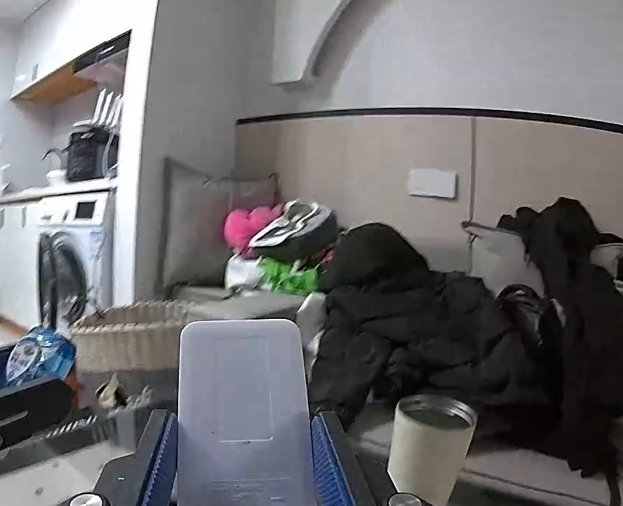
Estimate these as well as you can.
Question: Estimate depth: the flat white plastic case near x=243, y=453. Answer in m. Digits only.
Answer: 0.11

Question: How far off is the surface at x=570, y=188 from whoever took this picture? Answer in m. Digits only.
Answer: 1.21

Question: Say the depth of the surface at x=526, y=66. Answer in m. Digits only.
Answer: 1.29

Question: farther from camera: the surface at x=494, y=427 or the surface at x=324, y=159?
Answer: surface at x=324, y=159

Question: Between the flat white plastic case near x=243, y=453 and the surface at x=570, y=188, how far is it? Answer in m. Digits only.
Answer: 1.44

